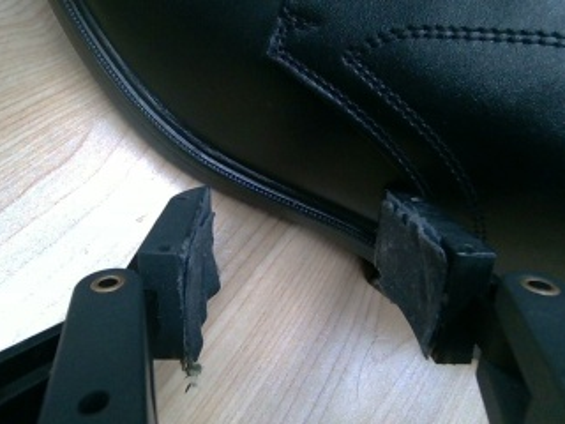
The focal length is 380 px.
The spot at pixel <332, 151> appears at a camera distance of nine centimetres.
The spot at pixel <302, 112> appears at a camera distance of ten centimetres.
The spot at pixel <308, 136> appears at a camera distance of eleven centimetres.
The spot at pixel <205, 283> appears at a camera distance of nine centimetres.
